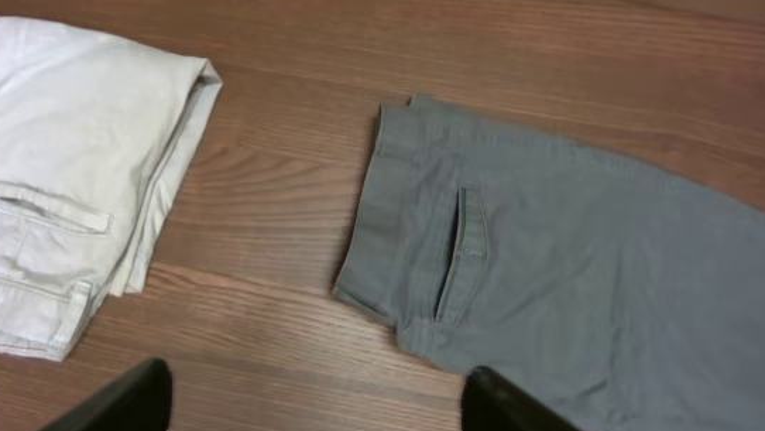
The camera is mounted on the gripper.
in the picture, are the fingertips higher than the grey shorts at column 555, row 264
No.
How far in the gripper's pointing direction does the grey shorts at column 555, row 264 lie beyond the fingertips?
10.9 in.
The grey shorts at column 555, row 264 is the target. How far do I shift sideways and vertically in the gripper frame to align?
8.2 in to the right / 5.5 in down.
